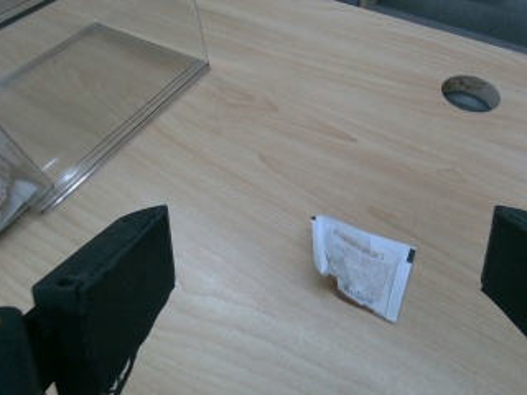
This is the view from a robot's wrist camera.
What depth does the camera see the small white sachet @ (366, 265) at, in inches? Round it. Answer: I'd say 8 in.
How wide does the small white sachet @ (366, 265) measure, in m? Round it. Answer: 0.06 m wide.
